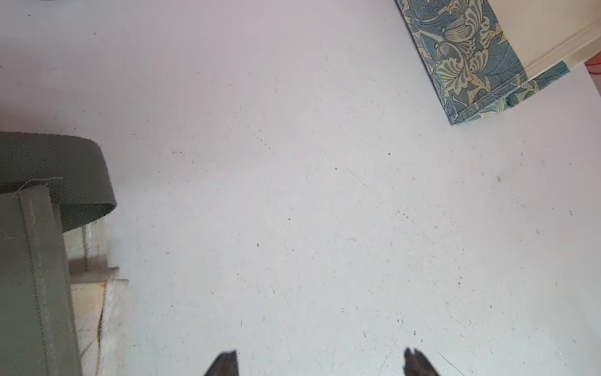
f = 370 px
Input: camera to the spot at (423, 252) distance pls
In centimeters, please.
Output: Its depth is about 38.0 centimeters.
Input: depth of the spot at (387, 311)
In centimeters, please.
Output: I'd say 34.8 centimeters.
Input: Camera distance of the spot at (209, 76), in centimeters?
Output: Roughly 34.7 centimeters from the viewpoint.
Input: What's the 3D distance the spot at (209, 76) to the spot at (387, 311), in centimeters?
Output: roughly 26.5 centimeters
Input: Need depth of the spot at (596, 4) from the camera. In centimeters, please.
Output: Somewhere near 30.7 centimeters.
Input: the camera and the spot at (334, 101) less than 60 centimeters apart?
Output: yes
